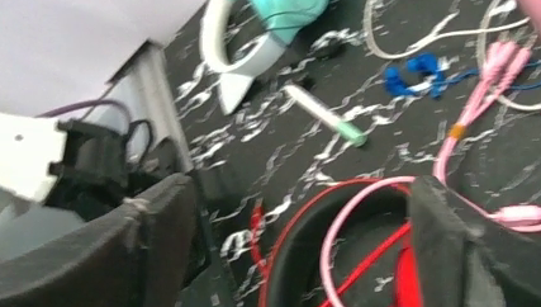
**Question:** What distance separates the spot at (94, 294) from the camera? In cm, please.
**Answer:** Estimated at 9.1 centimetres.

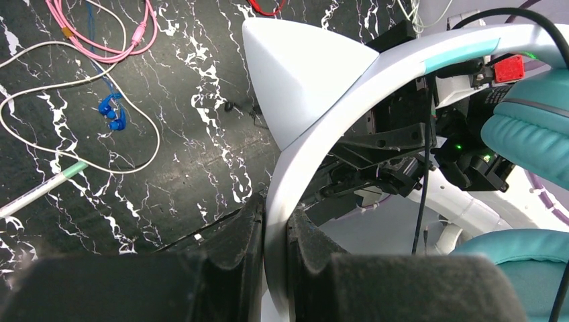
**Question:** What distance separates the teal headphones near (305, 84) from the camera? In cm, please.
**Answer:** Estimated at 10.1 centimetres.

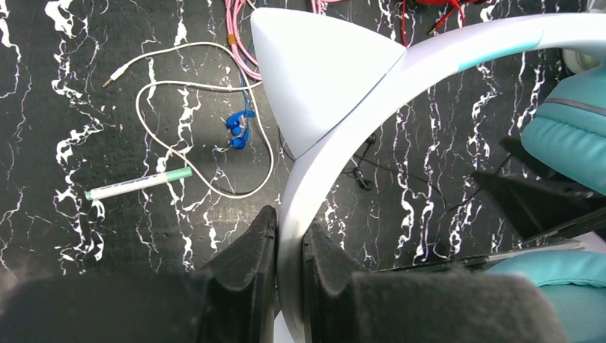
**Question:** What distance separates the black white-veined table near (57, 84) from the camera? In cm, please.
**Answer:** Estimated at 35.4 centimetres.

